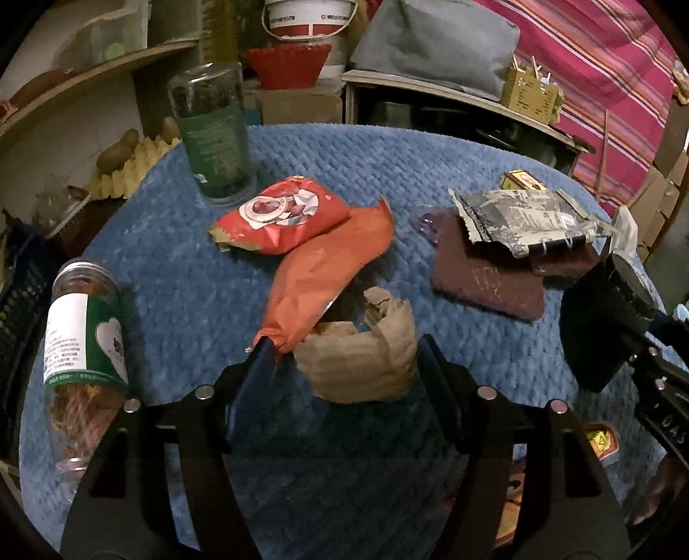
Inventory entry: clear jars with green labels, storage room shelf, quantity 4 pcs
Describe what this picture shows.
A black two-jawed gripper reaches over a blue textured surface holding crumpled paper, shiny packets and clear jars, with cluttered shelves and a striped pink cloth behind.

What is the distance between the grey printed packet located at (517, 219) and the orange wrapper located at (322, 280), measured point to point?
Roughly 12.8 cm in a straight line.

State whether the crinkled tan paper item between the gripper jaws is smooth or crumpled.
It is crumpled.

What's the distance to the surface at (162, 210) from the camera position?
21.6 cm or so.

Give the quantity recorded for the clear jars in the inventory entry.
4 pcs

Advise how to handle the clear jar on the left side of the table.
Grip it gently around its body.

